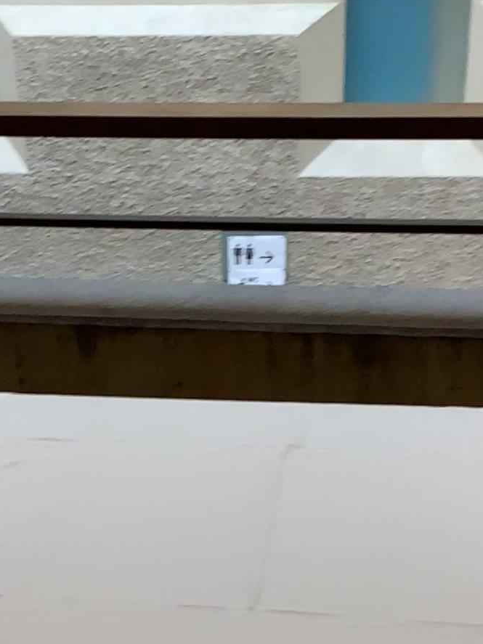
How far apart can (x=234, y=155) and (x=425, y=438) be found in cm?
113

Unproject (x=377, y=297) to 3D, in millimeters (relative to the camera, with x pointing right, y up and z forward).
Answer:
(293, 54, 2518)

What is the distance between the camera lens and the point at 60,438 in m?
1.55

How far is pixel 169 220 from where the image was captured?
2530 mm

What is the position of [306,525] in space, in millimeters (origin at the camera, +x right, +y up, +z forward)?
(75, -238, 1346)

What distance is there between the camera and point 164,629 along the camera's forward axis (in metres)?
1.18

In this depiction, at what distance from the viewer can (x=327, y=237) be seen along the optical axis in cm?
251

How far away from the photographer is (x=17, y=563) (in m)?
1.29

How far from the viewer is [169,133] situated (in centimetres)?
247

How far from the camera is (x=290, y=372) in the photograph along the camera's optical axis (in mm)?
2410

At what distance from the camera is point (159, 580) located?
1.26 meters

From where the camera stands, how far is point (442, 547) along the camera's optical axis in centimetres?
130

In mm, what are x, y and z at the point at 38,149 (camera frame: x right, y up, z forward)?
(-440, 374, 2522)
